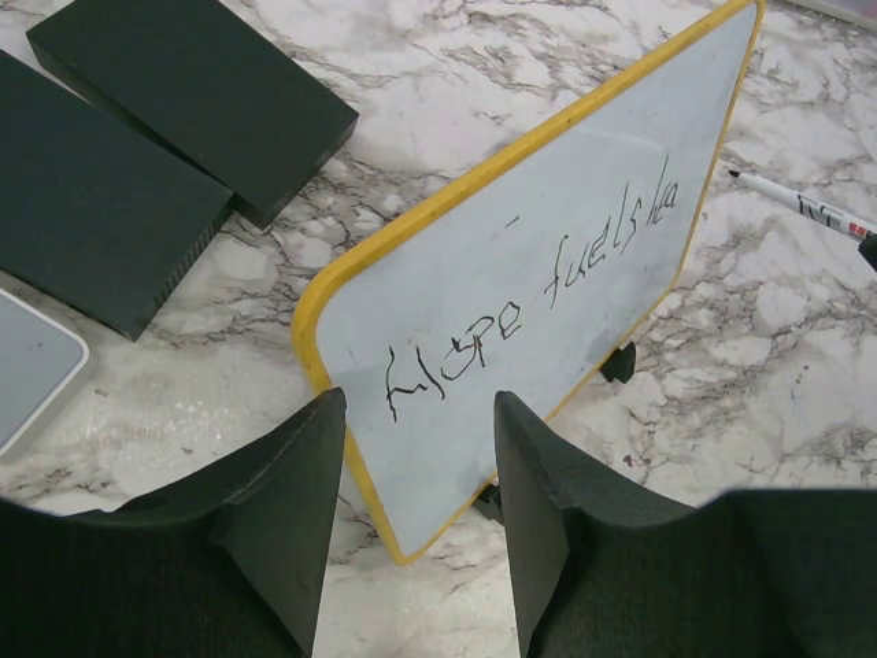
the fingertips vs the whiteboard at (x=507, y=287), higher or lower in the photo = lower
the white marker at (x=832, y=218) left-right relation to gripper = right
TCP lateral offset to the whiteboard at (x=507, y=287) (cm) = right by 3
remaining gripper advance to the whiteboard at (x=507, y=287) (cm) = 7
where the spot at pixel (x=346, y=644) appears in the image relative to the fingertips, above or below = below
